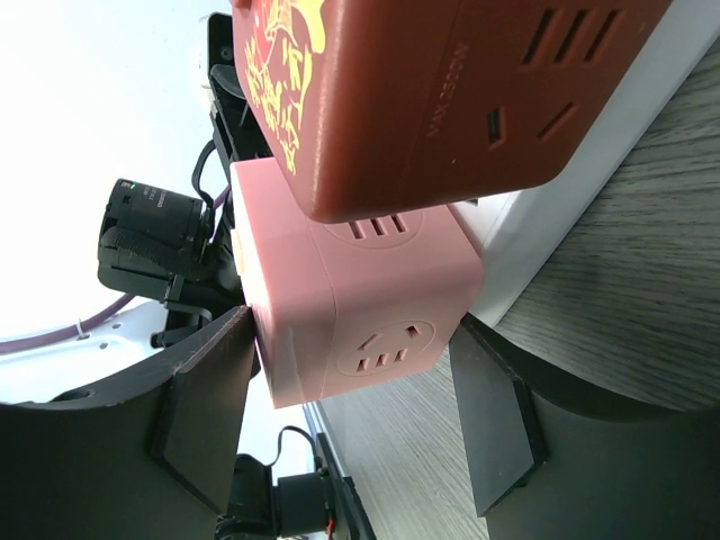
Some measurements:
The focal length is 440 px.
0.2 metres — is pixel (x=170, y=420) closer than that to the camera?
yep

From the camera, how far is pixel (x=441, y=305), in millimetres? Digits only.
114

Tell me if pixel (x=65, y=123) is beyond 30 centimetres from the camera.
yep

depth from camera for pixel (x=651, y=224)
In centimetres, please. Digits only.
10.4

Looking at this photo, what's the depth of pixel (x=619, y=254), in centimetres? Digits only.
11.4

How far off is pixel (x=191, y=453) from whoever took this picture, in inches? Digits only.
3.6

